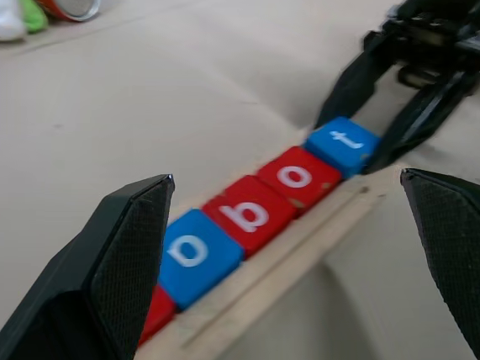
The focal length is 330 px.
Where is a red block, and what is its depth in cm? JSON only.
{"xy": [249, 210], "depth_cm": 14.4}
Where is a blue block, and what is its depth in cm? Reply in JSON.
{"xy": [342, 144], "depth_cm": 16.8}
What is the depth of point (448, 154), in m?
0.192
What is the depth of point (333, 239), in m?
0.143
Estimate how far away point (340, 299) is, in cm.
12.7
